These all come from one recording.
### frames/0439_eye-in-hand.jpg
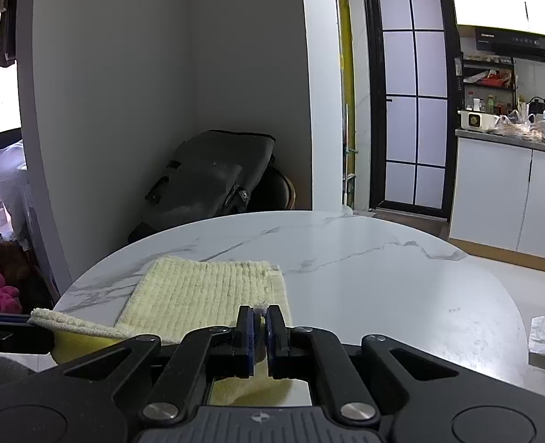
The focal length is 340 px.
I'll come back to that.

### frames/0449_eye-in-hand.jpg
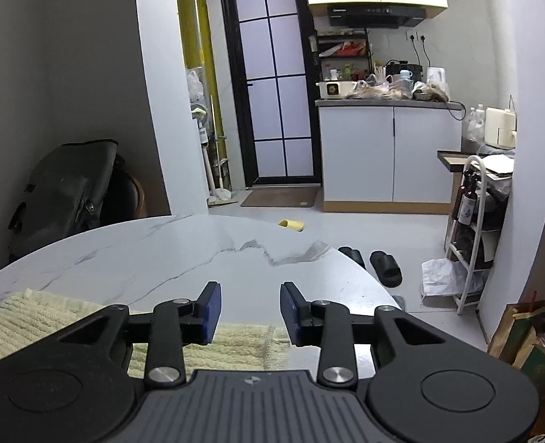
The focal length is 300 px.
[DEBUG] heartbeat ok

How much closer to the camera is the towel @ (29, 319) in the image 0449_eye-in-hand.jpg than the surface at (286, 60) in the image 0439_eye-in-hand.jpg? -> 0.722 m.
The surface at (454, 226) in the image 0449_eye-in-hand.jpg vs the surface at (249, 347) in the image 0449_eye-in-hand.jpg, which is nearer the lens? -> The surface at (249, 347) in the image 0449_eye-in-hand.jpg.
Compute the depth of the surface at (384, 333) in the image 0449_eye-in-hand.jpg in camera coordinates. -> ~0.077 m.
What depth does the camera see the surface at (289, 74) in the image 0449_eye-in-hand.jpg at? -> ~2.216 m.
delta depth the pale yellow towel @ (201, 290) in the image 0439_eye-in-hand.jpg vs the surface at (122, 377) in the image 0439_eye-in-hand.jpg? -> ~0.316 m.
